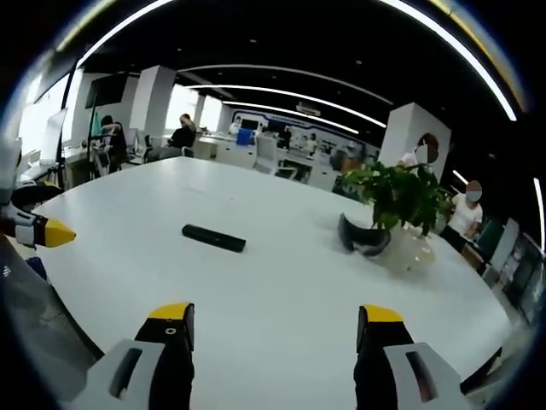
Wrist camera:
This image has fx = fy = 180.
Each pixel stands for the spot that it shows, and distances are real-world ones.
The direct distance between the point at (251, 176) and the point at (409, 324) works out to 98 cm.
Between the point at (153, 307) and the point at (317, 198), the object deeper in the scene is the point at (317, 198).
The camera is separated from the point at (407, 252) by 40 cm.
